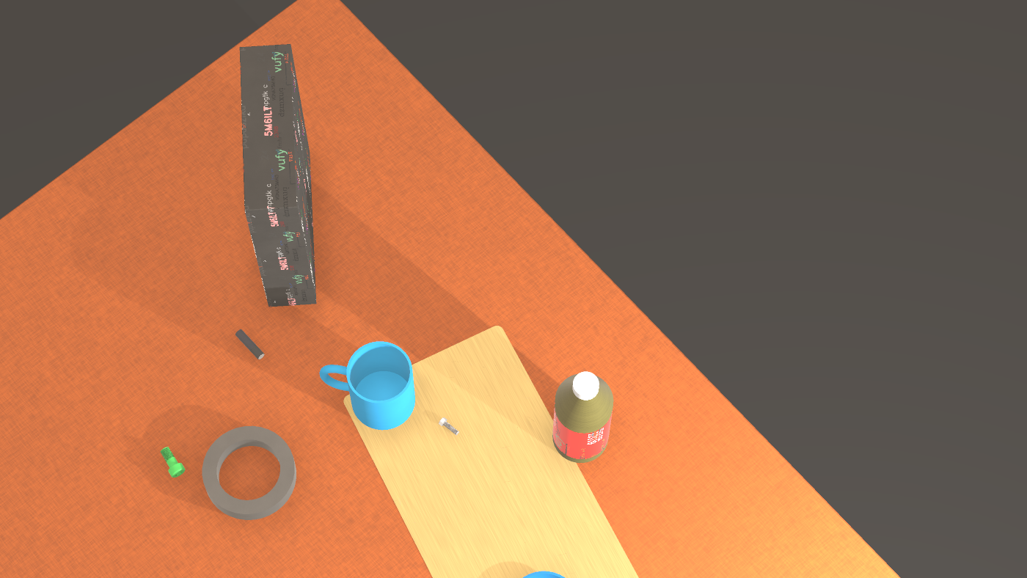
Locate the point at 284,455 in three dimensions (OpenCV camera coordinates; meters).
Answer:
(-0.275, 0.200, 2.661)

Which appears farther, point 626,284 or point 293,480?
point 626,284

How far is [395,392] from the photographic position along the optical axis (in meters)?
2.714

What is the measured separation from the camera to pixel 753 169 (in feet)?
12.395

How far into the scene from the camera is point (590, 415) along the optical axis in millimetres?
2556

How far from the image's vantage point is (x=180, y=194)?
111.01 inches

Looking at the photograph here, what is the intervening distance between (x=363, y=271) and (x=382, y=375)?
5.61 inches

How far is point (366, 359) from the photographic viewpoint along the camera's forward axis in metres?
2.672

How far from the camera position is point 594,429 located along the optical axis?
8.455ft

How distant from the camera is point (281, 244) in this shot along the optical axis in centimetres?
258.9

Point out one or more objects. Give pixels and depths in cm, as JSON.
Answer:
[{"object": "box", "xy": [277, 174], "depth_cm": 251.3}, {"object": "mug", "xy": [377, 384], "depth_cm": 271.7}]

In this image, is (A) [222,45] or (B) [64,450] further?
(A) [222,45]

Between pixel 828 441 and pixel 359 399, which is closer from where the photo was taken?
pixel 359 399

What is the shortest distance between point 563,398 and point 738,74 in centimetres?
141.7

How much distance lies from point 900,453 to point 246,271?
1.284 meters

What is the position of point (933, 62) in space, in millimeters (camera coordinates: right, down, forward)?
(730, -393, 3860)

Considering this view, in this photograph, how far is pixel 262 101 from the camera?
2549 millimetres

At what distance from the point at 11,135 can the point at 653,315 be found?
1.138m
